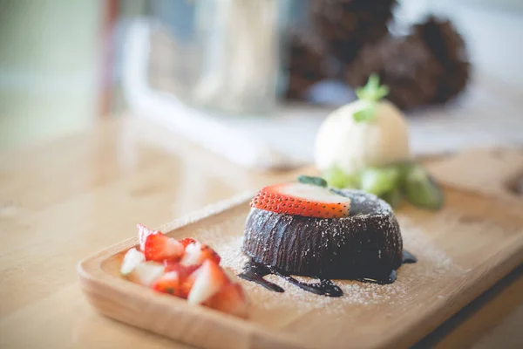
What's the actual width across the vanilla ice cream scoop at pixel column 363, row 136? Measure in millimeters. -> 51 millimeters
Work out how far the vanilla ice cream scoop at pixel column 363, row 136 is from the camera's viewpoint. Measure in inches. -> 22.3 inches
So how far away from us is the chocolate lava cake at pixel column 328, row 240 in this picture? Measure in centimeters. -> 45.4 centimeters
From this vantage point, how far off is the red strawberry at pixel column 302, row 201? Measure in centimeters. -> 45.5 centimeters
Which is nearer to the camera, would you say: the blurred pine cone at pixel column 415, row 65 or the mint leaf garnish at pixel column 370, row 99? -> the mint leaf garnish
